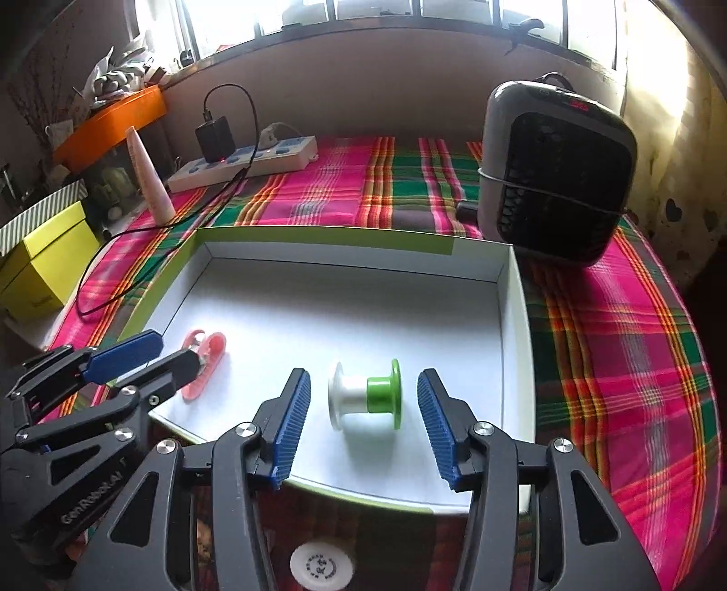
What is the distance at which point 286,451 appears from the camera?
78 millimetres

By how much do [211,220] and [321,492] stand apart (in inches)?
11.67

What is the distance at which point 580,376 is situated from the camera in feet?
0.423

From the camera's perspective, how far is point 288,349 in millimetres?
162

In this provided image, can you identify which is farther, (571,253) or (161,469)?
(571,253)

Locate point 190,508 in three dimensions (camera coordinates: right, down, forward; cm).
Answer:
(-5.0, 6.0, 5.4)

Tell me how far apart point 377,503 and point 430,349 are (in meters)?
0.092

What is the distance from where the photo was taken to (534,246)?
17.3cm

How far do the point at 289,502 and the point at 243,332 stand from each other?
110 millimetres

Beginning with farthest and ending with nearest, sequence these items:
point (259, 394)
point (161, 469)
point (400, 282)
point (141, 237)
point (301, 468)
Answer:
point (141, 237)
point (400, 282)
point (259, 394)
point (301, 468)
point (161, 469)

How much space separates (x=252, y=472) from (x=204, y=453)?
0.019 m

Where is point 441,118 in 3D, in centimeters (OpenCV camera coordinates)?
(13.6, -31.7, 38.5)

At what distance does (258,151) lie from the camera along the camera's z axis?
0.342 metres

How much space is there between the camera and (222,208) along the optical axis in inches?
11.40

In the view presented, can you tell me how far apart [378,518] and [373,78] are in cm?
53.1

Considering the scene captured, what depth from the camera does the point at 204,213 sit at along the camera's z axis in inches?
11.52

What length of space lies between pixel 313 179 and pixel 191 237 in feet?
0.545

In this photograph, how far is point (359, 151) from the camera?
35.0cm

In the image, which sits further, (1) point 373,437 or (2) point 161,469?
(1) point 373,437

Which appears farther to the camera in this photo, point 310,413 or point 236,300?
point 236,300

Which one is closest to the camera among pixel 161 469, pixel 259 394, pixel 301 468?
pixel 161 469

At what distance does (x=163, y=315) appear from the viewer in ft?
0.577

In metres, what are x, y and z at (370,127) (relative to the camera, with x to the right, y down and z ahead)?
(0.015, -0.308, 0.415)
